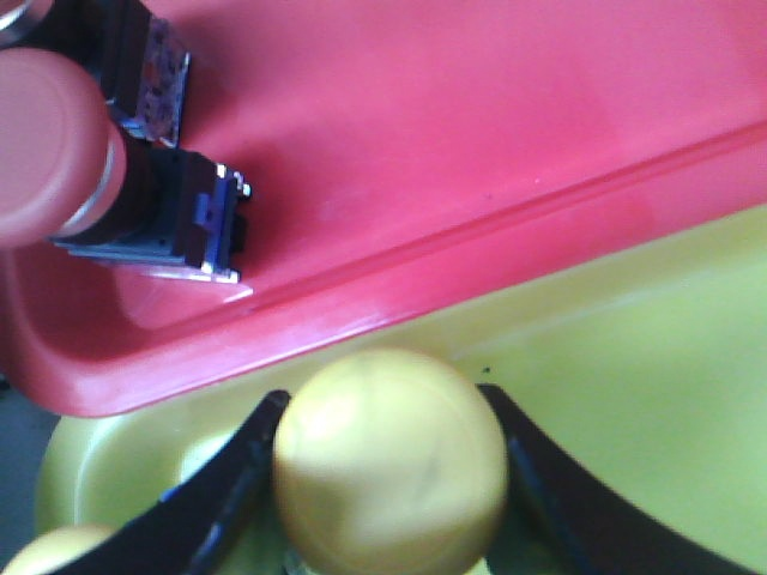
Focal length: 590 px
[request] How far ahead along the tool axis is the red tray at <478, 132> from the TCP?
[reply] 8.6 centimeters
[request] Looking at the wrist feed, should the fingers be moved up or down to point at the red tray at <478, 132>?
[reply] up
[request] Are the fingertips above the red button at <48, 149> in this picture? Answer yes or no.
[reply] no
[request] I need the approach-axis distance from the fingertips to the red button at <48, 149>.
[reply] 1.3 centimeters
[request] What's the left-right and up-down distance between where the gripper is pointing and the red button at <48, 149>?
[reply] left 6.4 centimeters and up 5.4 centimeters
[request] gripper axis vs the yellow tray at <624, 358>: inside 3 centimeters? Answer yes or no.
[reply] no
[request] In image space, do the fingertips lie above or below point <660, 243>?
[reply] below
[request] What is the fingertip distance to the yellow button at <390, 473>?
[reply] 2.9 centimeters
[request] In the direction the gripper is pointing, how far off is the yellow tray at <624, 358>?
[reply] 4.9 centimeters
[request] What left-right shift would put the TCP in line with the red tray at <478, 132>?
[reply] right 2.7 centimeters
